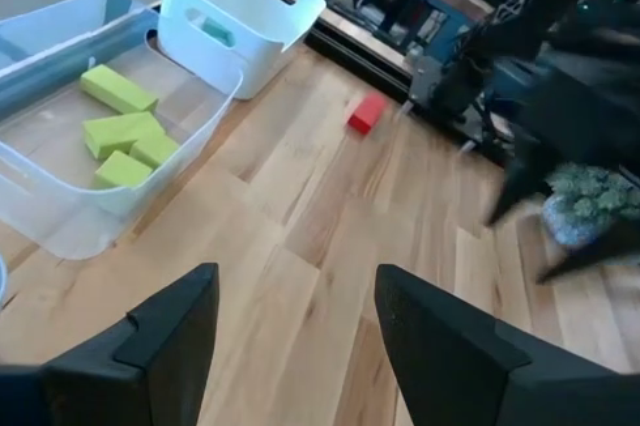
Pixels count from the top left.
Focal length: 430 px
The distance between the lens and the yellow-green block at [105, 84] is 36.1 centimetres.
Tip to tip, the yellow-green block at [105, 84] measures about 6.4 centimetres.
